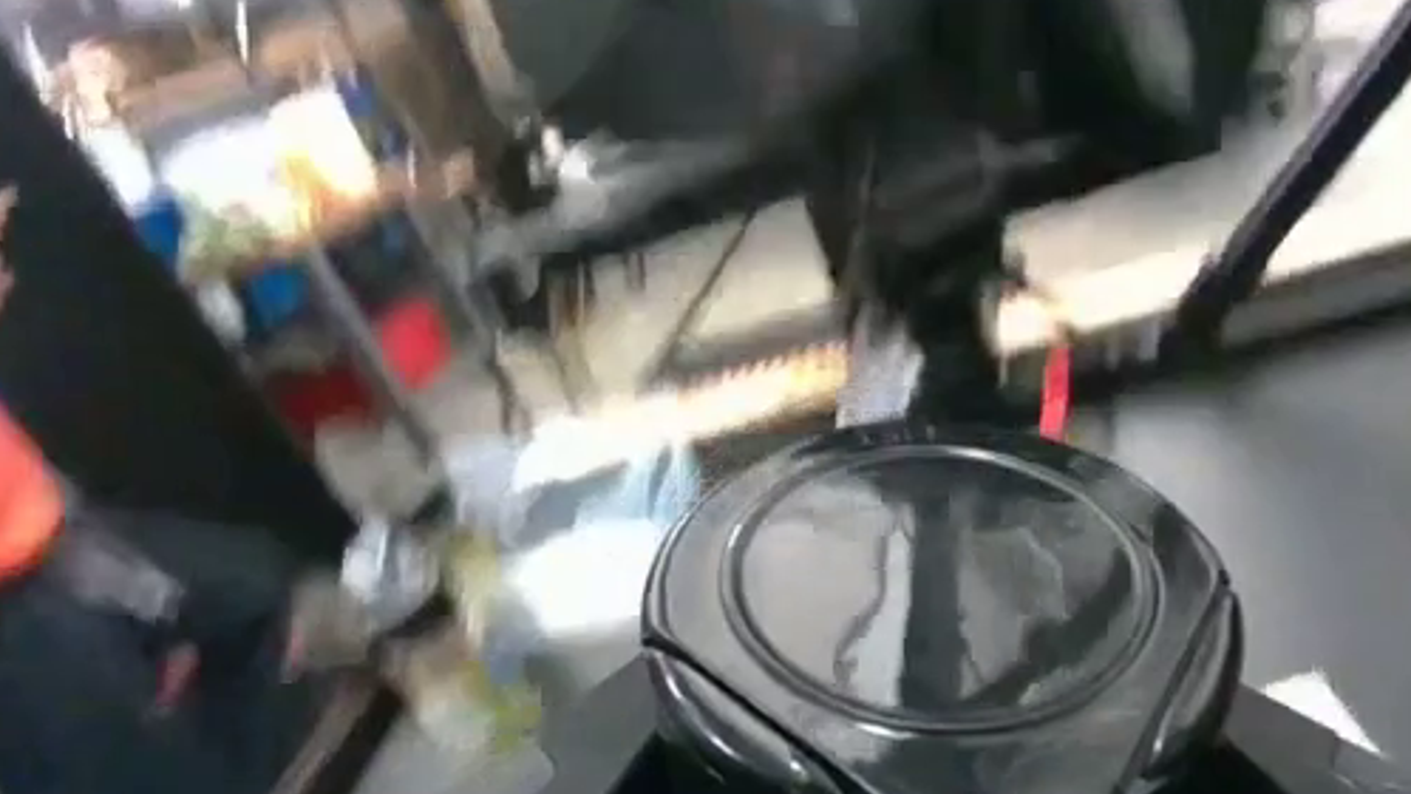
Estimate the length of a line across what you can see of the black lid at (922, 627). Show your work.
Real size ≈ 4.5 cm
Edges: (646, 613), (1226, 644)
Apparent size = sqrt((1226 - 646)^2 + (644 - 613)^2) = 581 px
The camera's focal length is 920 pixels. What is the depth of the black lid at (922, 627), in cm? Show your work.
Distance = focal length * real size / apparent size = 920 * 4.5 / 581 = 7.1 cm
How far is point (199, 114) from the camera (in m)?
2.964
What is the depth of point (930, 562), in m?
0.076
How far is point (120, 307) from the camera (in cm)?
234.2
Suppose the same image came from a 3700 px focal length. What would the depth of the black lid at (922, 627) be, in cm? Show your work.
Distance = focal length * real size / apparent size = 3700 * 4.5 / 581 = 28.7 cm
